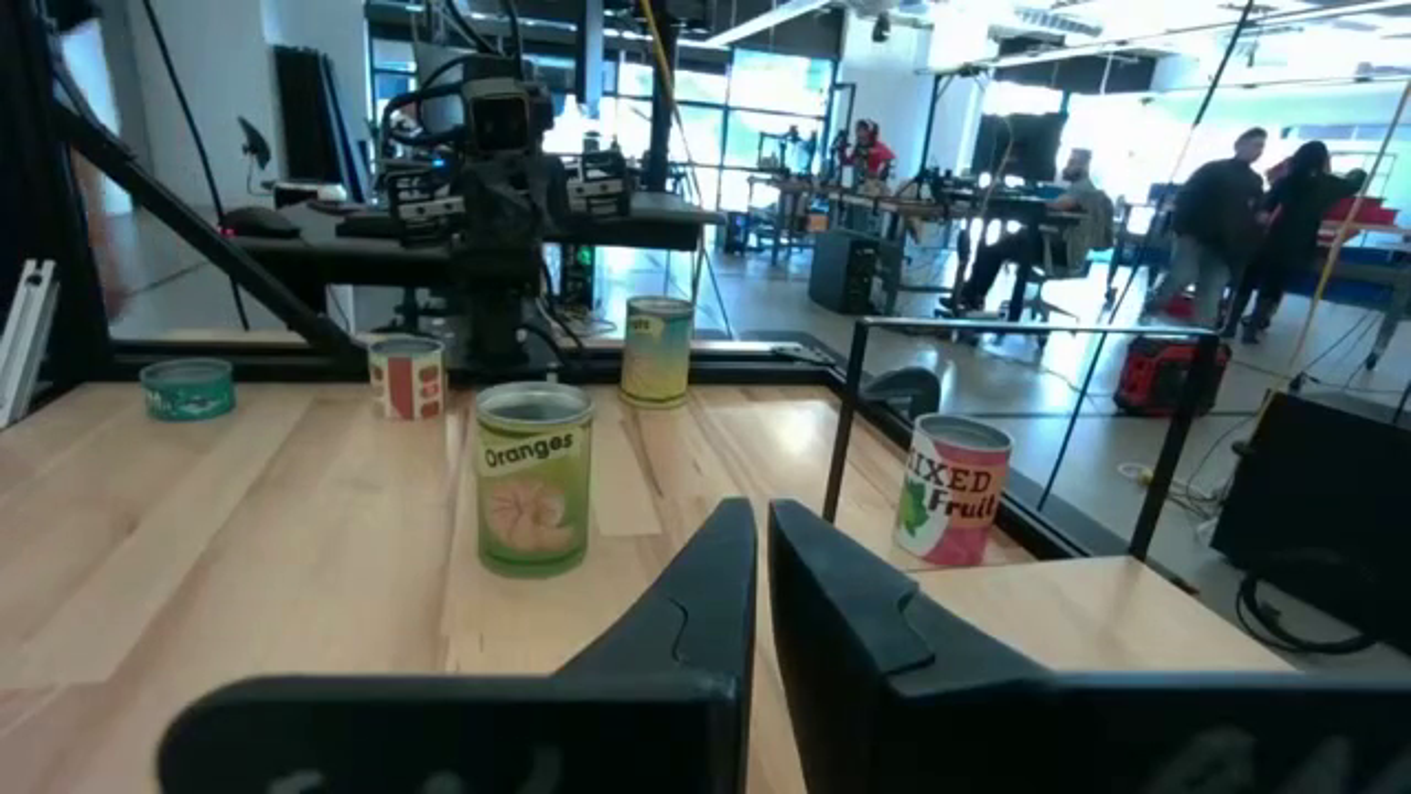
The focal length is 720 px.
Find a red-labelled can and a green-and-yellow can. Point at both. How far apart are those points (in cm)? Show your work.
Red-labelled can: pixel (404, 356), depth ~ 60.7 cm
Green-and-yellow can: pixel (658, 316), depth ~ 68.3 cm
Difference across the image ~ 21.6 cm
Depth difference = 68.3 - 60.7 = 7.6 cm
Straight-line distance = sqrt(difference across the image**2 + depth difference**2) = sqrt(21.6**2 + 7.6**2) = 22.9 cm
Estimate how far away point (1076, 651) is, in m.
0.334
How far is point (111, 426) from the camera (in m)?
0.558
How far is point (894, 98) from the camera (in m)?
4.957
